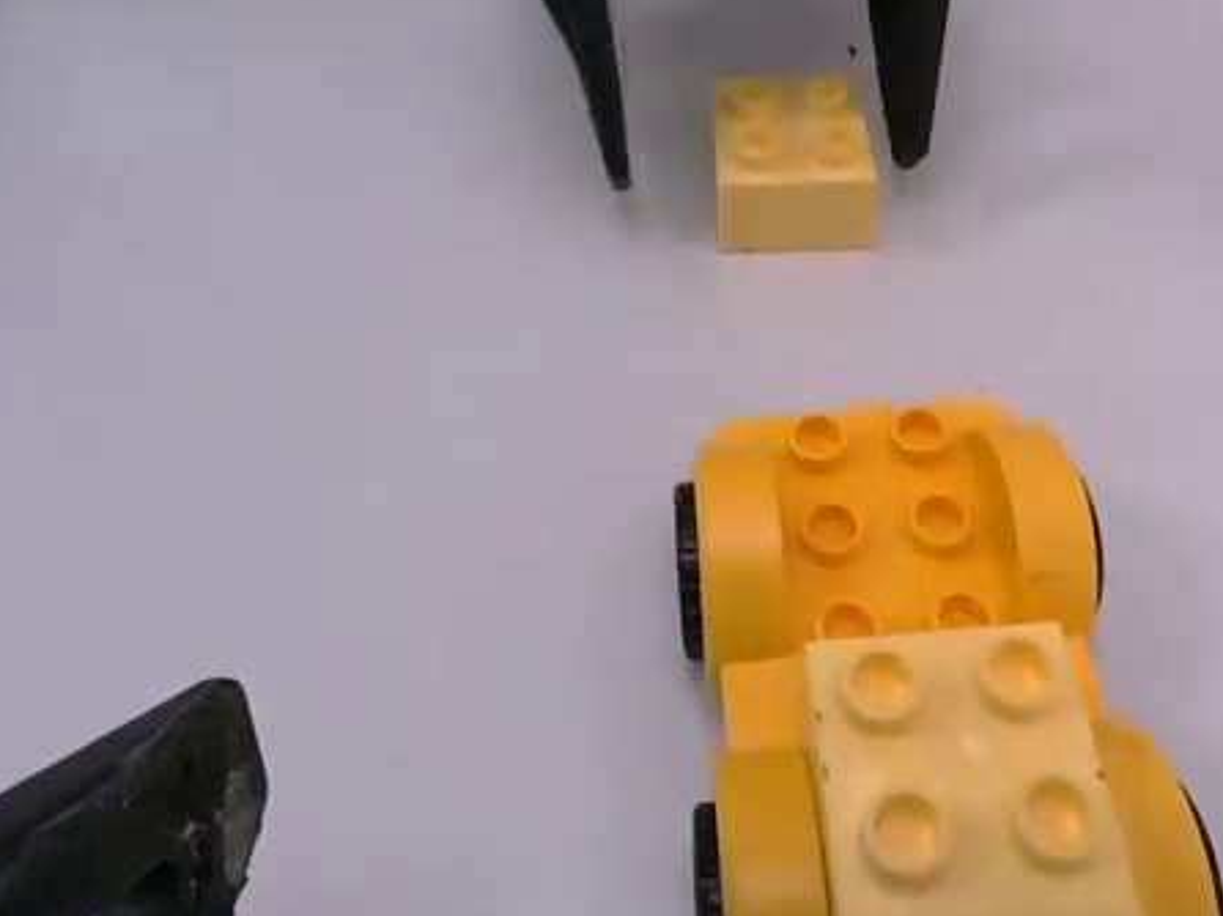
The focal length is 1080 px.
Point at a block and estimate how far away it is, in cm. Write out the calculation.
Position in the image: (793, 138)
Opposite edges: (793, 84), (797, 251)
Size in pixels = sqrt((797 - 793)^2 + (251 - 84)^2) = 167 px
True size ≈ 3.6 cm
Depth = focal length * true size / size in pixels = 1080 * 3.6 / 167 = 23.3 cm
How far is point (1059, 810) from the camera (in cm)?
11.5
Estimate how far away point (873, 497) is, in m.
0.159
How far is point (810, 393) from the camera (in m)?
0.201
